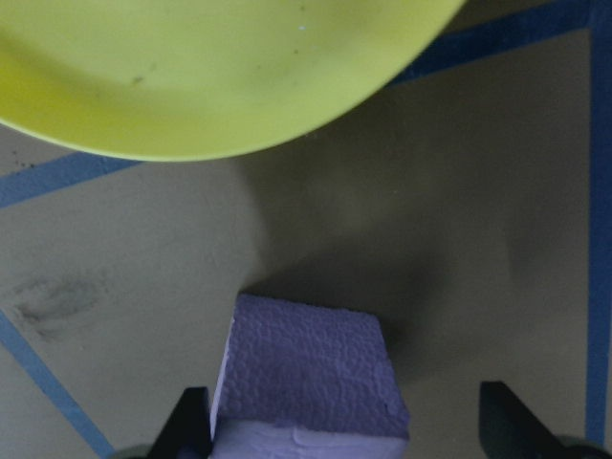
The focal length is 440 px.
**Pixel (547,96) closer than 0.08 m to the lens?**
no

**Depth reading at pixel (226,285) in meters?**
0.173

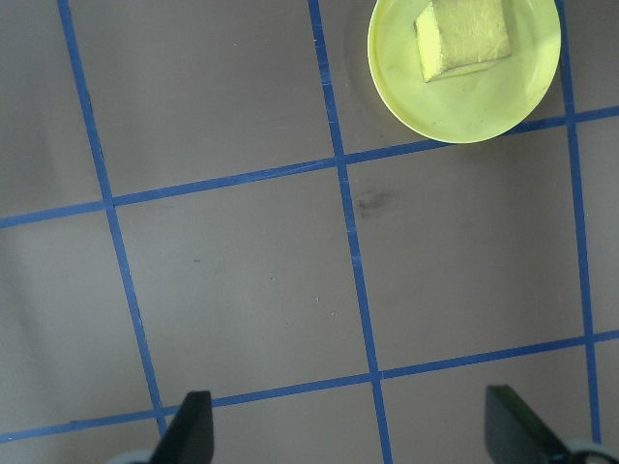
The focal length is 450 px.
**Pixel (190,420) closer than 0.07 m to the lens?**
no

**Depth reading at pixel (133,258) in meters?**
0.473

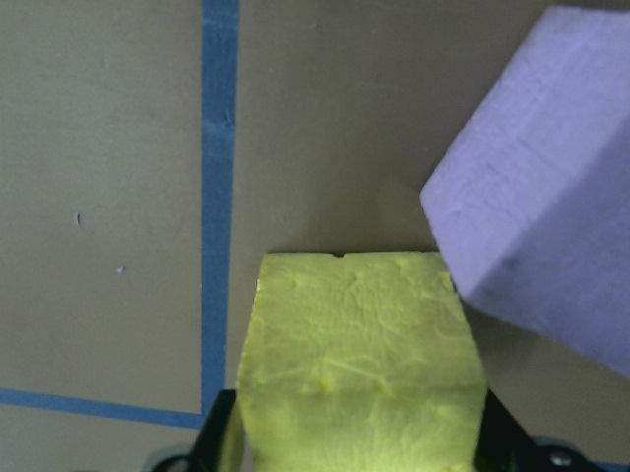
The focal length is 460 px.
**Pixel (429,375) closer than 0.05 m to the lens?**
no

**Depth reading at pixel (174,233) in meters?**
0.157

